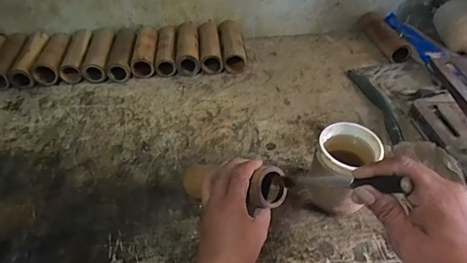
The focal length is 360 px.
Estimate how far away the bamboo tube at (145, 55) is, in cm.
92.3
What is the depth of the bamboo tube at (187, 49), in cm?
92.5
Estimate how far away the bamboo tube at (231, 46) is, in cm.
93.2
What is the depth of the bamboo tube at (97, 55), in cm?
91.0
